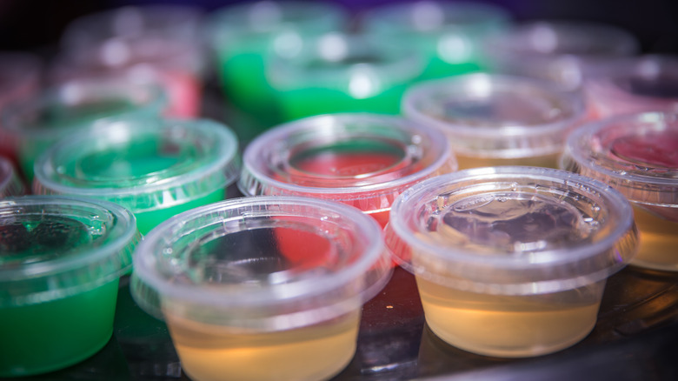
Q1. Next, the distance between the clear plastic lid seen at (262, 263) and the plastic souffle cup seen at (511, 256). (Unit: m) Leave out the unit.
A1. 0.07

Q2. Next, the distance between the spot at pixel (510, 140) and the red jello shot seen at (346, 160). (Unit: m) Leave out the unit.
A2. 0.05

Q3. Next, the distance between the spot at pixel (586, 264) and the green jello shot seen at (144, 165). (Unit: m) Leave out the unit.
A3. 0.16

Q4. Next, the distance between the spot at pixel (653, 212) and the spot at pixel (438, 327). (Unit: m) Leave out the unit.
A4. 0.07

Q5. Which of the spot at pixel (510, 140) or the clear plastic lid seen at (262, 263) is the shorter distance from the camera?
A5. clear plastic lid seen at (262, 263)

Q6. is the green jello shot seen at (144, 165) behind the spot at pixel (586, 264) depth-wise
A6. yes

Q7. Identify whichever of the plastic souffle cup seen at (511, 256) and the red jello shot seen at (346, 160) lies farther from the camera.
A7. red jello shot

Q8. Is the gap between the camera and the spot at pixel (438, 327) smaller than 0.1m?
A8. no

